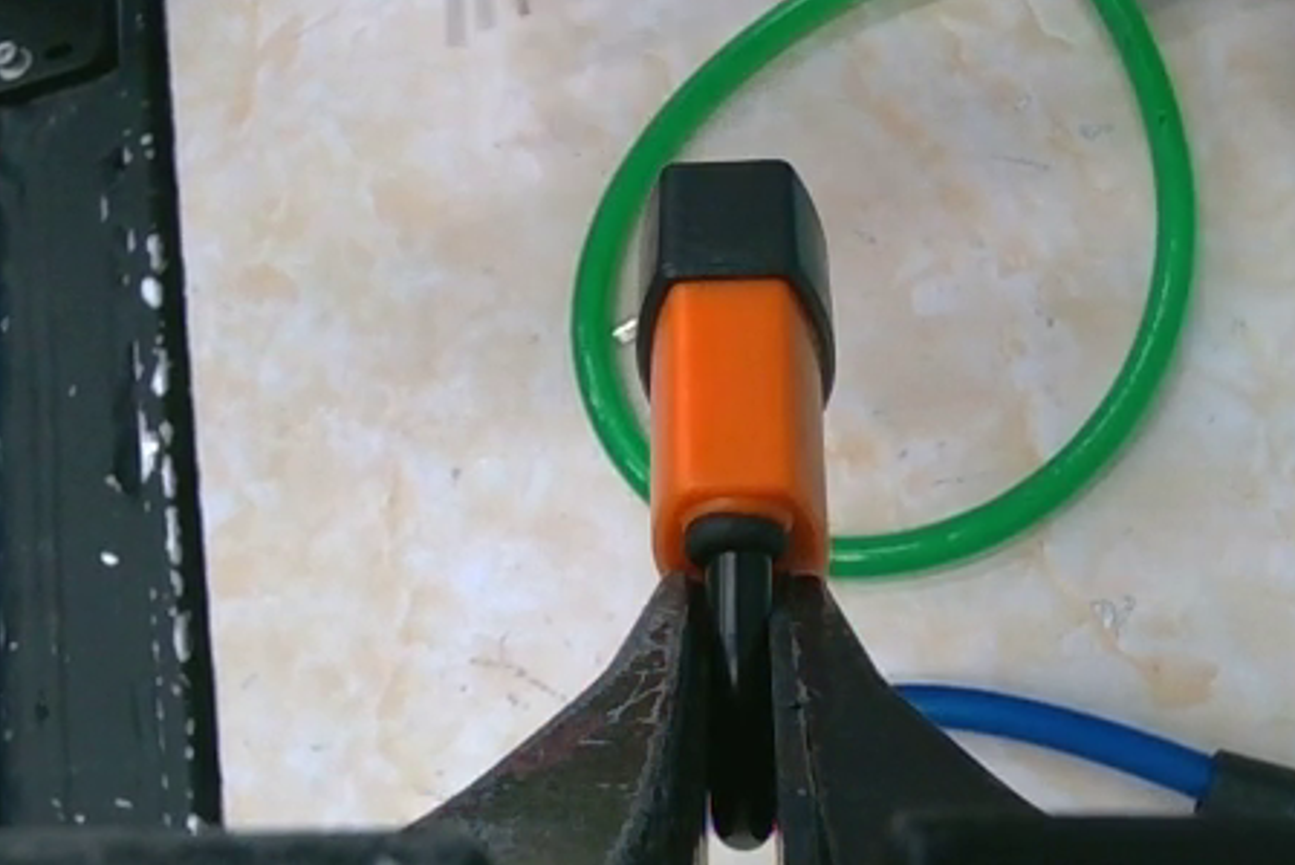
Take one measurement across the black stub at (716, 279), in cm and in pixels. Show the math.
True span ≈ 2.0 cm
Opposite edges: (643, 279), (828, 279)
Apparent span = 828 - 643 = 185 px
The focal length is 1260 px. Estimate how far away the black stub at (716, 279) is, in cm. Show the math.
Distance = focal length × true span / apparent span = 1260 × 2.0 / 185 = 13.6 cm
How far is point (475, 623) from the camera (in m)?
0.377
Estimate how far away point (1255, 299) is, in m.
0.374
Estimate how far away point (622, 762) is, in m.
0.089
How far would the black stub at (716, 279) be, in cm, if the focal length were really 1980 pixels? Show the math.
Distance = focal length × true span / apparent span = 1980 × 2.0 / 185 = 21.4 cm
